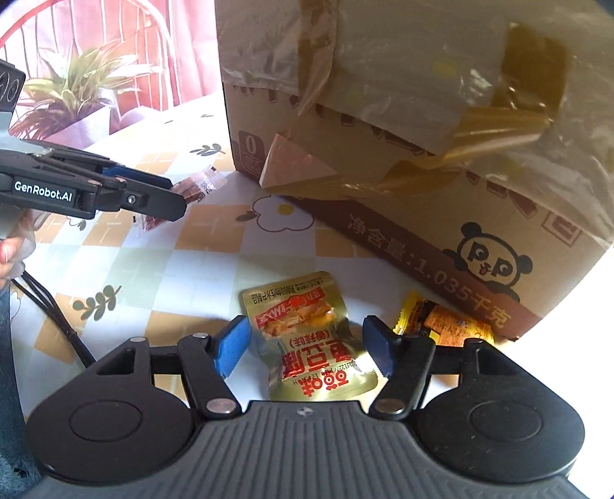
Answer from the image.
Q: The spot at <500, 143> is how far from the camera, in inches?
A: 3.0 inches.
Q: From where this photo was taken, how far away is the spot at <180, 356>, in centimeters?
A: 7.8 centimeters.
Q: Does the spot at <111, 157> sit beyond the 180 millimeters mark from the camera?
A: Yes.
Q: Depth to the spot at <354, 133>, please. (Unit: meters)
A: 0.146 meters.
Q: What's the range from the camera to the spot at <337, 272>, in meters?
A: 0.194 meters.
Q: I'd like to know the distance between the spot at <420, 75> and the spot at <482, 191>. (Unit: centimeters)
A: 6.3 centimeters.
